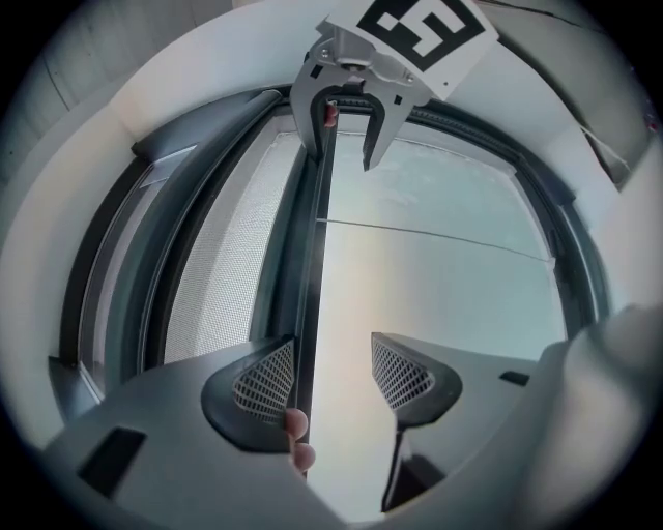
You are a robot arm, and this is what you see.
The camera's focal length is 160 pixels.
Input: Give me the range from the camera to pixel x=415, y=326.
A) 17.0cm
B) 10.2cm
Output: A
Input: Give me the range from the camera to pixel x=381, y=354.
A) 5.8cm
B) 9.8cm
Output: B
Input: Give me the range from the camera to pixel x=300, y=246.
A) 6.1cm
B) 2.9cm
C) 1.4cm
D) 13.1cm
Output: D
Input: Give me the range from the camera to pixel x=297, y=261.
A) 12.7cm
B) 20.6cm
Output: A
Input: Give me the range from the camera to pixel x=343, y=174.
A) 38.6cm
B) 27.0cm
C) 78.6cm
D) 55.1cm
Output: B
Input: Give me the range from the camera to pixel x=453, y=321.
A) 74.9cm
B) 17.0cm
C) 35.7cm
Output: B
